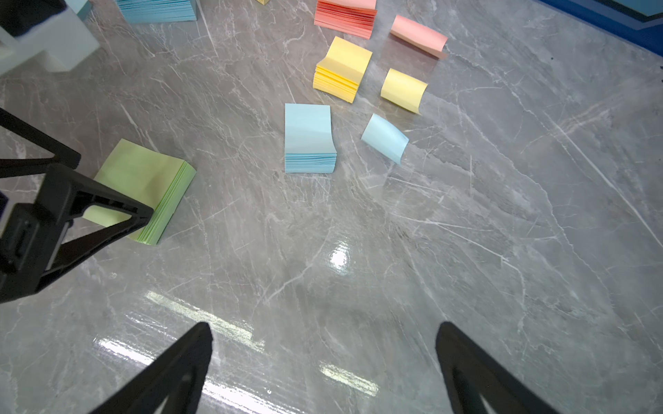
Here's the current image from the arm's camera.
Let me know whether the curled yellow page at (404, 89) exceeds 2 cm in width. yep
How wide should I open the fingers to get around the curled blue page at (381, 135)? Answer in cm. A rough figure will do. around 3 cm
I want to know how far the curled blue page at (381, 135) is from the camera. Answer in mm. around 270 mm
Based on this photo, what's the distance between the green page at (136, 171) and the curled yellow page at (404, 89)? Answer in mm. around 308 mm
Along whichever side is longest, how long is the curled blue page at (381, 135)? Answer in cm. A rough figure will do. around 5 cm
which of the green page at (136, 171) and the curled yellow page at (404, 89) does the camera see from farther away the curled yellow page
